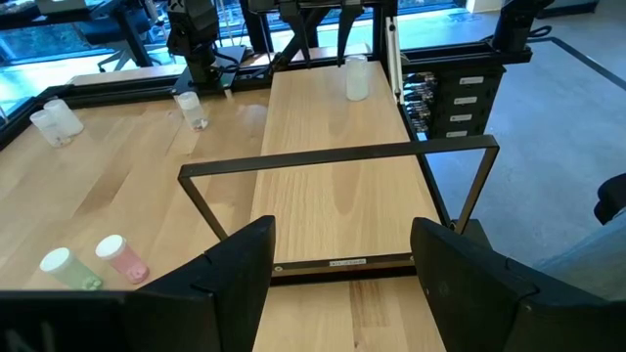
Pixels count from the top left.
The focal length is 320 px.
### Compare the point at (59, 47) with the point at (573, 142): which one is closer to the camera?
the point at (573, 142)

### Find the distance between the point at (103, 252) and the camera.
About 315 mm from the camera.

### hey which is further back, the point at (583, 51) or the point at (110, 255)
Farther: the point at (583, 51)

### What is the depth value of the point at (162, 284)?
Roughly 62 mm.

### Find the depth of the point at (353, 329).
I'd say 297 mm.

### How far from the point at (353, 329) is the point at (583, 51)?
Around 3167 mm, point to point.

